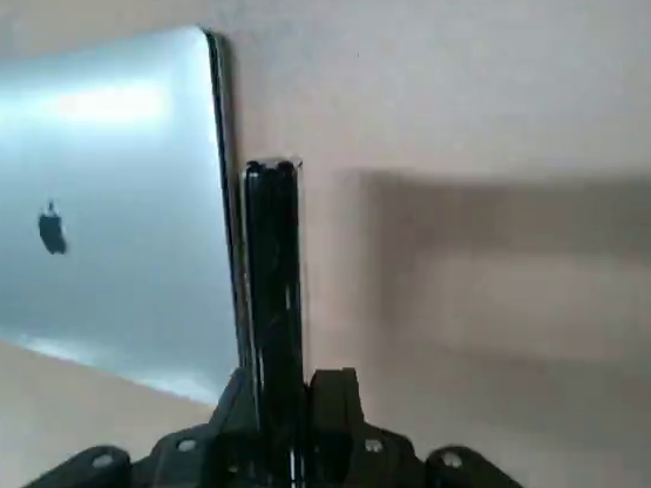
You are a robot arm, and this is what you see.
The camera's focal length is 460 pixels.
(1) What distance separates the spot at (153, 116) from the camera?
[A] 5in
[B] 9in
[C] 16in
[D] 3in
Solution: B
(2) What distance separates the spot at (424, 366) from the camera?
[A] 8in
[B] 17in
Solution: A
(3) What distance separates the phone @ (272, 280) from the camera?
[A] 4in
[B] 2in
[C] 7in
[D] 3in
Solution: A
